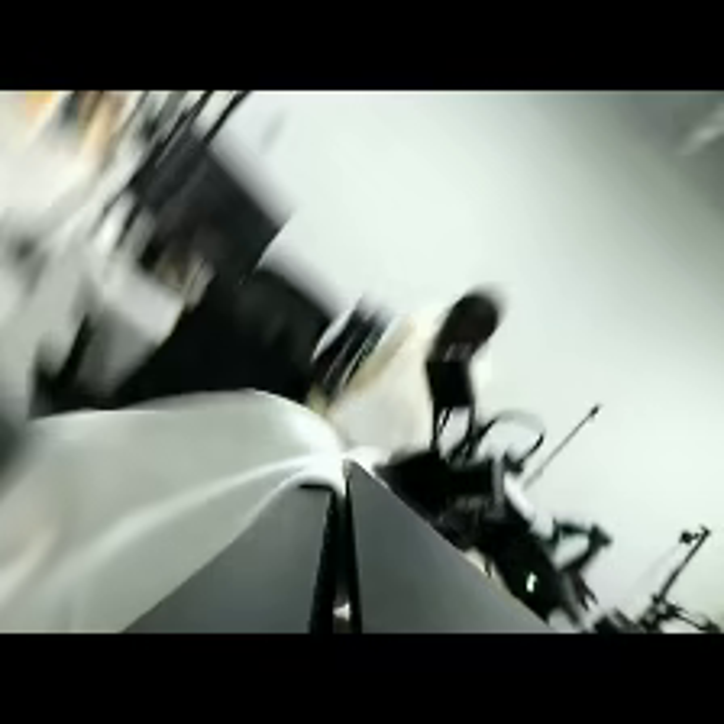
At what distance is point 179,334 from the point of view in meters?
1.834

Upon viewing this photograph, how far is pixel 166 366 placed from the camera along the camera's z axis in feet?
5.956

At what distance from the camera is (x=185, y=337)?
183.3cm
